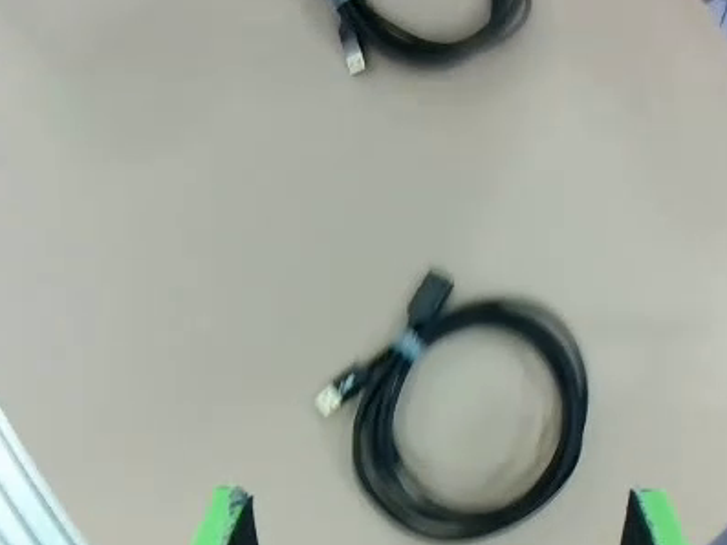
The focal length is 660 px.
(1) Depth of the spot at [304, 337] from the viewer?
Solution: I'd say 403 millimeters.
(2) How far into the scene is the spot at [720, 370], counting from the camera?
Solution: Close to 434 millimeters.
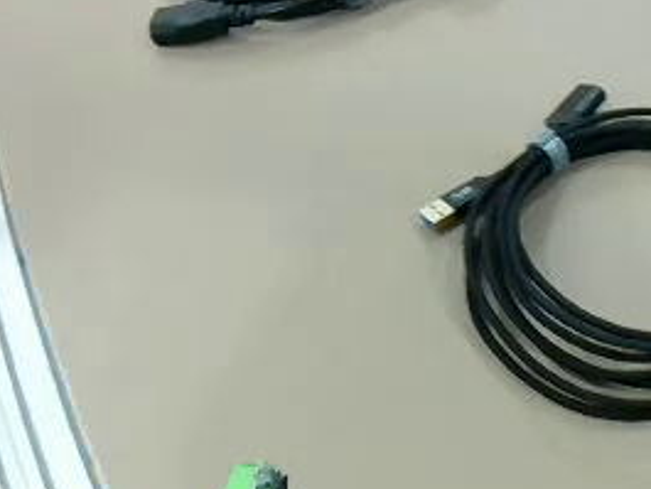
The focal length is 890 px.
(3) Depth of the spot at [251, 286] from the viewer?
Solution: I'd say 402 millimeters.
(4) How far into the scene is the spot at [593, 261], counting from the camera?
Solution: Close to 378 millimeters.
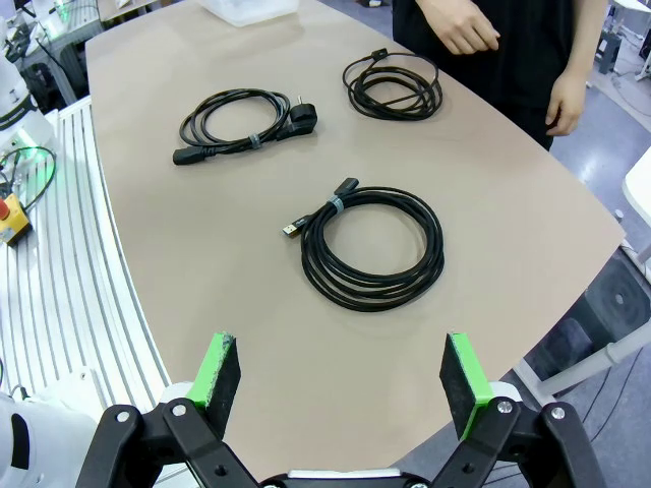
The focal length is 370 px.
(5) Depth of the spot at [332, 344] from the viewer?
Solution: I'd say 342 millimeters.
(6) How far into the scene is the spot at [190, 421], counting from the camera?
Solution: Close to 85 millimeters.
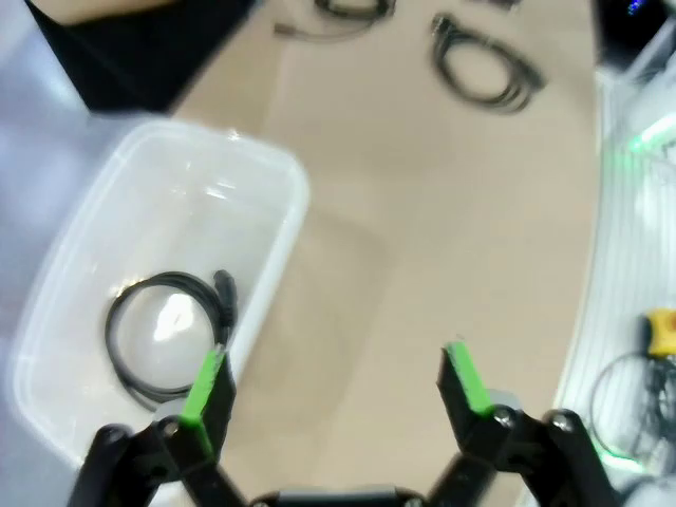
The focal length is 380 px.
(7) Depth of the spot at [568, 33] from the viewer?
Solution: I'd say 558 millimeters.
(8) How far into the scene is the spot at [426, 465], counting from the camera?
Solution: Close to 353 millimeters.
